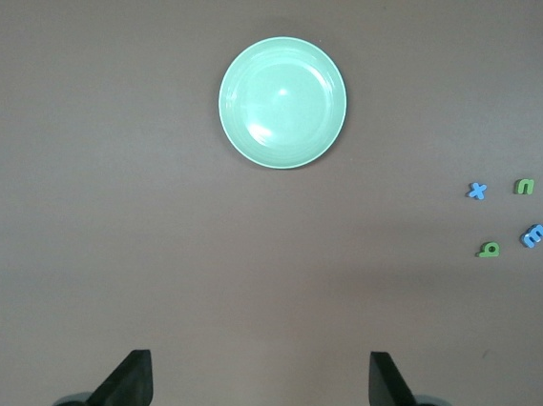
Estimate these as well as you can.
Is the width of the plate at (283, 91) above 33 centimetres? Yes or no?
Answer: No
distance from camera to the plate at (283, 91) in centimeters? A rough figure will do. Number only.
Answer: 59
